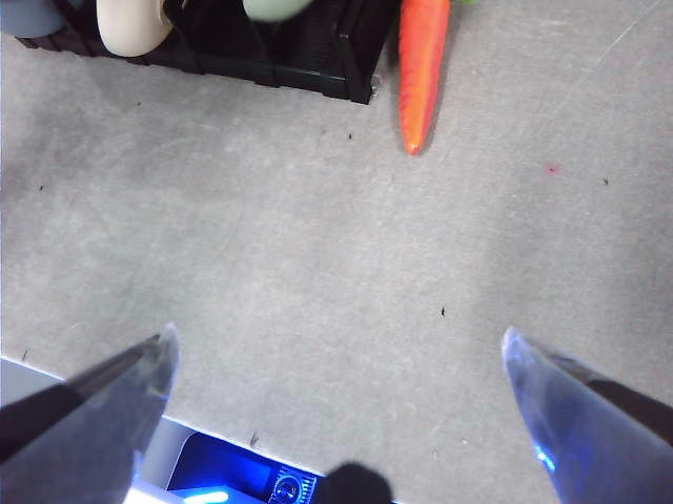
How far apart sideways are the gripper tips and the orange-red toy carrot, and in what direction? Reply in plain English.
=> The left/right displacement of the orange-red toy carrot relative to the tool tip is 0.06 m to the right.
Quick check: fingertips to the orange-red toy carrot, along the approach axis, how far? Reply in plain English.
=> The forward distance from the fingertips along the approach axis to the orange-red toy carrot is 0.30 m.
In the gripper's own coordinates, how far up or down is the orange-red toy carrot from its approach axis? Reply in plain English.
=> Aligning the fingers with the orange-red toy carrot, as seen in the wrist camera, takes a vertical move of 0.11 m up.
